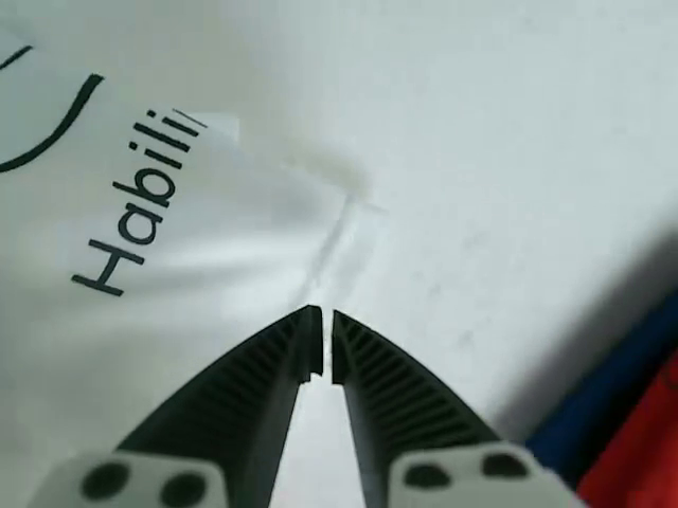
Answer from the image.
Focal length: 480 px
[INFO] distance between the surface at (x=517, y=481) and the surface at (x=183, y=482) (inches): 2.0
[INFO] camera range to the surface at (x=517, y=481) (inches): 2.8
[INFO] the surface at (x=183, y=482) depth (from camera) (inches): 2.8
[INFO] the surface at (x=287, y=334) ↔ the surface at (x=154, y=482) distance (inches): 2.1
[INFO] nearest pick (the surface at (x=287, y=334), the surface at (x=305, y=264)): surface at (x=287, y=334)
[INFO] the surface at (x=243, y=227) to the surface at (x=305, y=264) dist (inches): 1.1
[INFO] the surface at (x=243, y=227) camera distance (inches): 7.2
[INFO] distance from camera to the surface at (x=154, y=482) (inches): 2.8
